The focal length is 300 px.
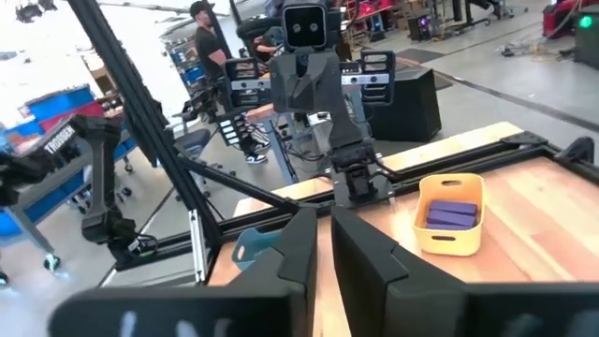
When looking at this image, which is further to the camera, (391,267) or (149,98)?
(149,98)

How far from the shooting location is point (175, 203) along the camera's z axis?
309.1 centimetres

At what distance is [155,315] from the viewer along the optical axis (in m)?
0.03

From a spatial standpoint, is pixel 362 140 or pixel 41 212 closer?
pixel 362 140

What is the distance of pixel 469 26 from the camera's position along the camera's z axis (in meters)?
5.41

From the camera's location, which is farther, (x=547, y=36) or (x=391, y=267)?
(x=547, y=36)

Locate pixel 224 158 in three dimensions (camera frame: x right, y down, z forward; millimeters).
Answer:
(-895, -91, 3625)

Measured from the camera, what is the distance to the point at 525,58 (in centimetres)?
345.5

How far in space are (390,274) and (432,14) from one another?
6.33 meters

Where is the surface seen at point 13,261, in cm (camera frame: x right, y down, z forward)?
(-306.9, 102.8, 322.0)

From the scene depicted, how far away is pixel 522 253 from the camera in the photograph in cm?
42.6

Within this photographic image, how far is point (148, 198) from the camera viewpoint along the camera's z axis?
3459 mm

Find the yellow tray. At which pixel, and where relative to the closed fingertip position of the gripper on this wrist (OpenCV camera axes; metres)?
(449,237), offset (0.212, 0.086, 0.333)

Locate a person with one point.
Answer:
(208,37)

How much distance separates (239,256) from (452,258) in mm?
373

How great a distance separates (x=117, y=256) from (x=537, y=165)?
3.068 feet

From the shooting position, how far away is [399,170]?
686 mm

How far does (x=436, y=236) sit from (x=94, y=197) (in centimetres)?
71.7

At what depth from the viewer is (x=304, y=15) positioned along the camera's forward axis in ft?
1.09
